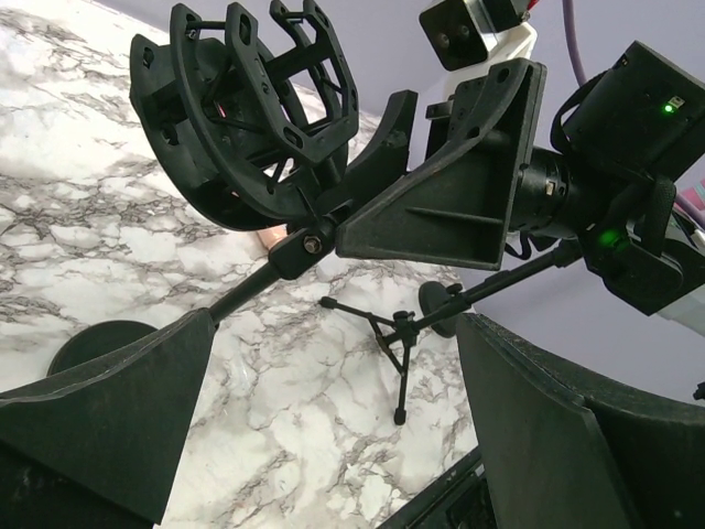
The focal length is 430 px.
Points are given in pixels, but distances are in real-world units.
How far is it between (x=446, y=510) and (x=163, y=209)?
0.520 m

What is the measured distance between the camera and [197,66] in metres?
0.143

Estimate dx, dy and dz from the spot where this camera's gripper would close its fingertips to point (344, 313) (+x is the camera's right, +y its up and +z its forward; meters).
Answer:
(-0.009, -0.043, 0.461)

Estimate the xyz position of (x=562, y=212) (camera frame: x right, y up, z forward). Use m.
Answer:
(0.131, 0.036, 0.272)

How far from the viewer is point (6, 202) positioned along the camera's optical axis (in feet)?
1.195

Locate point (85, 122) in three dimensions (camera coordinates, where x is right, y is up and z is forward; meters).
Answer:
(-0.287, 0.156, 0.453)

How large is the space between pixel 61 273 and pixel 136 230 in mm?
87

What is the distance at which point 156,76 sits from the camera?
0.503 feet

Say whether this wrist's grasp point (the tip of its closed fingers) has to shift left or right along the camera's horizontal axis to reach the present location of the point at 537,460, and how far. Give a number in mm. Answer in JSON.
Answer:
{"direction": "right", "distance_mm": 43}

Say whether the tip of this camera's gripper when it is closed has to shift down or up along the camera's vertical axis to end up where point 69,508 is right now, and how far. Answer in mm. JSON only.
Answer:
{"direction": "down", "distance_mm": 23}

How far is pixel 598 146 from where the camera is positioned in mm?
252

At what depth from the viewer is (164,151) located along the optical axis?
0.155 metres

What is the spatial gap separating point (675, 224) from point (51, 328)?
47.3 cm

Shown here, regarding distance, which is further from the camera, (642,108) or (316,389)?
(316,389)

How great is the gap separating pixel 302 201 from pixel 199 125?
0.053m

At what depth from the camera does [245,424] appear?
427 millimetres

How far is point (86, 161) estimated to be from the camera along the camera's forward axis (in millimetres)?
434

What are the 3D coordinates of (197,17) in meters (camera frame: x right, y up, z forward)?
(-0.054, 0.086, 0.146)

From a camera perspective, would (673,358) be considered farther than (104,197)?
Yes

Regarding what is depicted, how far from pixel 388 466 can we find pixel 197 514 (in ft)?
0.822

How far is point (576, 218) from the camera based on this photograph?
0.280 metres

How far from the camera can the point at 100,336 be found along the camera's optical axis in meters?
0.359

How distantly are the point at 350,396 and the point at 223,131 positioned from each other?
45.1 centimetres

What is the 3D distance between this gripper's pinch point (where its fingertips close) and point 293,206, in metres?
0.054

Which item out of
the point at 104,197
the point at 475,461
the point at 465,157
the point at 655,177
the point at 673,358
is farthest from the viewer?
the point at 673,358

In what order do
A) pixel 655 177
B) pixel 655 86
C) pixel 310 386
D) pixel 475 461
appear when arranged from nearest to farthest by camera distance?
pixel 655 86 < pixel 655 177 < pixel 310 386 < pixel 475 461

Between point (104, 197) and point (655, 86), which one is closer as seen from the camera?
point (655, 86)
